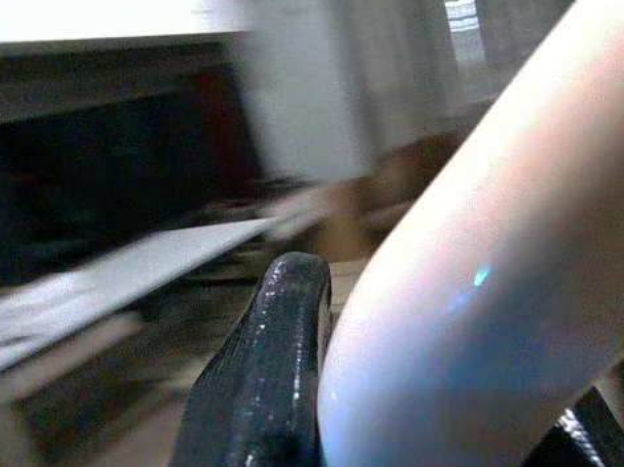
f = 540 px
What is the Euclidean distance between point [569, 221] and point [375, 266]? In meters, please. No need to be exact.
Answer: 0.02 m
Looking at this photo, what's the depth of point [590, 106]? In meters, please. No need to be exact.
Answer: 0.06 m
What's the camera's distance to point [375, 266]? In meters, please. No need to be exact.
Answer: 0.06 m
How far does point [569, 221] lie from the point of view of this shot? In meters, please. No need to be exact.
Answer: 0.06 m
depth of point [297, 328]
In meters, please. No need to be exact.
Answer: 0.07 m
